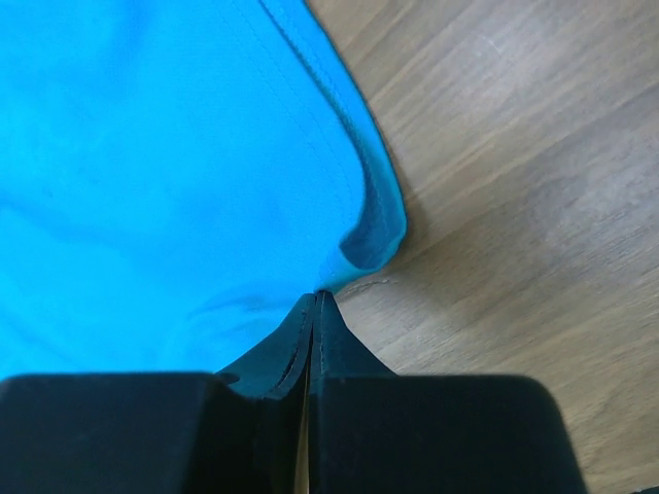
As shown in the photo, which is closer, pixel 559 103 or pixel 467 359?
pixel 559 103

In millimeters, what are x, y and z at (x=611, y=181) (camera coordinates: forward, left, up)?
(136, -95, 23)

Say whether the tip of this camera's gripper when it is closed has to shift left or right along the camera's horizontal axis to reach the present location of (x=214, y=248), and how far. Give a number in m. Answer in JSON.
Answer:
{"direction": "left", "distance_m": 0.052}

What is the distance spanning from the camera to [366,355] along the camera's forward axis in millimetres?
87

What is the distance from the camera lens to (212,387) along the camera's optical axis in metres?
0.034

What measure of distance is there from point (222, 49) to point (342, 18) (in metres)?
0.053

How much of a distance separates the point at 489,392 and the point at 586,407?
161 millimetres

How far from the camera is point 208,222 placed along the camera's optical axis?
0.195 meters

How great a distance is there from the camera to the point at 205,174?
7.42 inches

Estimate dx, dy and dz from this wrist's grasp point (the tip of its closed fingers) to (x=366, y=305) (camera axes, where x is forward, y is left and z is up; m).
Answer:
(0.030, -0.020, -0.005)

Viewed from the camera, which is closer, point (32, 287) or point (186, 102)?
point (186, 102)

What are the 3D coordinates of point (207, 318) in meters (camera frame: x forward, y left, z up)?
(0.212, 0.065, -0.036)

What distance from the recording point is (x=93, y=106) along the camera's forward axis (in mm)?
200

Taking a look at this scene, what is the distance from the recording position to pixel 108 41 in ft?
0.604

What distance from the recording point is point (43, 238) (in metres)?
0.235

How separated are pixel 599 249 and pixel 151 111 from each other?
196mm

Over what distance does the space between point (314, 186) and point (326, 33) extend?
59 mm

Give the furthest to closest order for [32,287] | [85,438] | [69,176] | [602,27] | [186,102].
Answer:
1. [32,287]
2. [69,176]
3. [186,102]
4. [602,27]
5. [85,438]

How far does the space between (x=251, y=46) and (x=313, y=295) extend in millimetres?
106

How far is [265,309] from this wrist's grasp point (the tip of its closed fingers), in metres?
0.056

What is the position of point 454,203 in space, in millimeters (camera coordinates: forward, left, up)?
(156, -47, 18)

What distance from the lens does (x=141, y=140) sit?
0.641ft

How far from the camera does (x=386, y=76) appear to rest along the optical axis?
15.2cm

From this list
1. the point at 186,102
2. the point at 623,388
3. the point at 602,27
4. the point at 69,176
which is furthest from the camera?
the point at 69,176

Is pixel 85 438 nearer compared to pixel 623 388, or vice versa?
pixel 85 438

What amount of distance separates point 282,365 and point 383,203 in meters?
0.096

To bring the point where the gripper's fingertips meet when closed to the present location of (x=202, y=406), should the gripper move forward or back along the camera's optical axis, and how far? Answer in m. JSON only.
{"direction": "back", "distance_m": 0.117}
